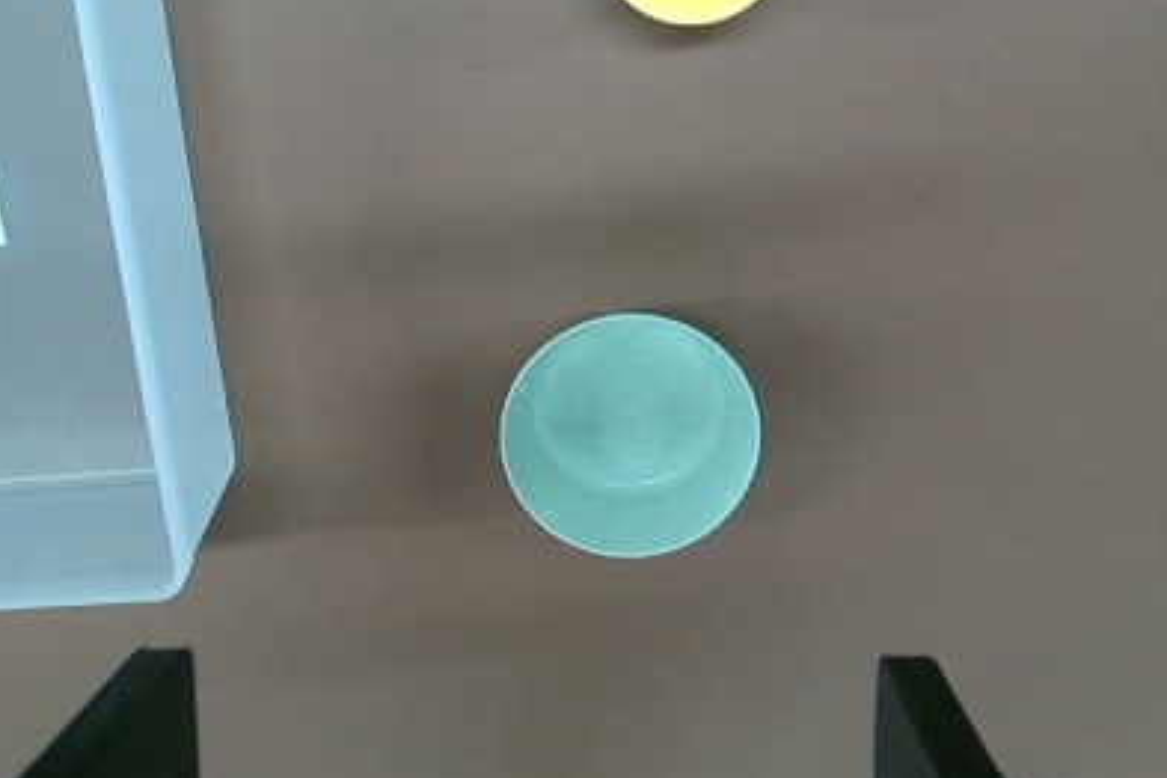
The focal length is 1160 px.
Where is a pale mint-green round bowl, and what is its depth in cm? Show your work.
Location: (628, 420)
Endpoints: (542, 524), (721, 346)
Size in the image = √((721 − 542)² + (524 − 346)²) = 252 px
Physical size ≈ 12.2 cm
Depth = focal length × physical size ÷ size in the image = 1160 × 12.2 ÷ 252 = 56.2 cm
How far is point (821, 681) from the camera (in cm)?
61.6
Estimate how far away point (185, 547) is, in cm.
48.0
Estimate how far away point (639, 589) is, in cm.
60.0
